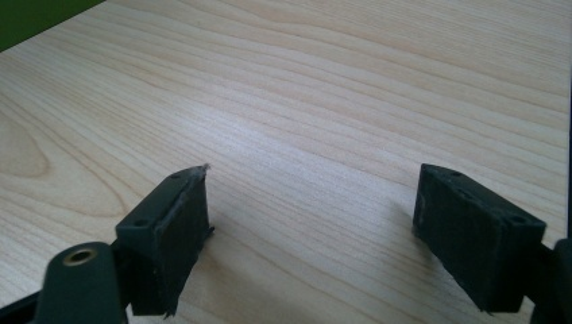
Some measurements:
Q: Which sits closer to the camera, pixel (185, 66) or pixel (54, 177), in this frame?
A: Pixel (54, 177).
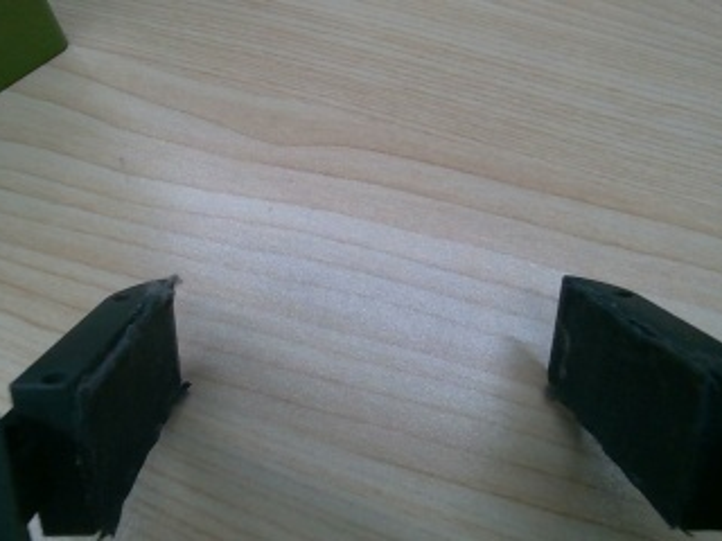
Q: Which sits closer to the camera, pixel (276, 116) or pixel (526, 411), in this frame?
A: Pixel (526, 411).
